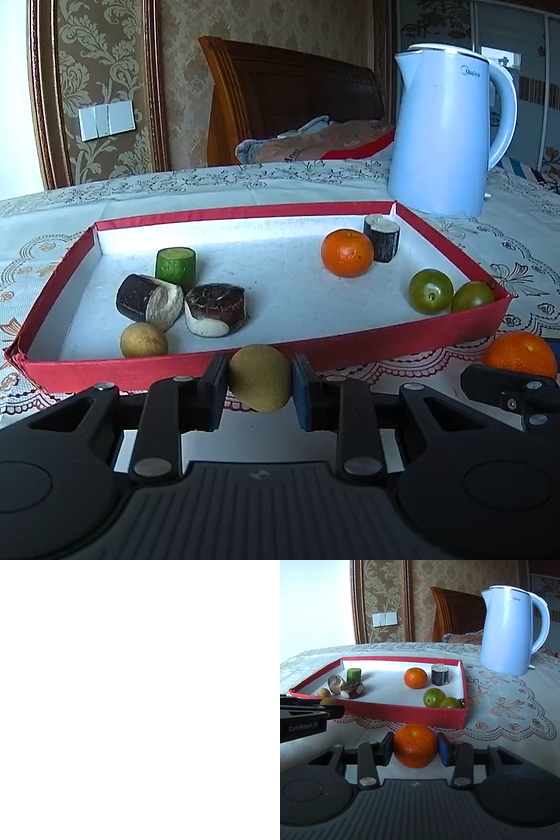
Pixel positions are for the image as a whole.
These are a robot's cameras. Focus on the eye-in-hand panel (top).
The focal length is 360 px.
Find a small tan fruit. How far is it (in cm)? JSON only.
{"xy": [260, 377], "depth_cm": 13.5}
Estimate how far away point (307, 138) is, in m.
1.284
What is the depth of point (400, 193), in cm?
46.8
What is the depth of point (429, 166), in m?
0.419
